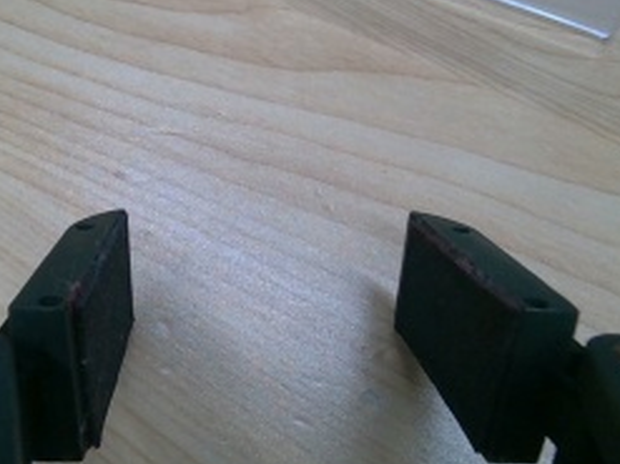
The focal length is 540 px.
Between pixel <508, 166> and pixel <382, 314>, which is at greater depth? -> Pixel <508, 166>.
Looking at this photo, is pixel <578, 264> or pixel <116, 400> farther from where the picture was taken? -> Pixel <578, 264>.
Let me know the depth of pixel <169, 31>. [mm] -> 145mm.
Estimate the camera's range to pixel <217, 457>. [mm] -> 94mm.
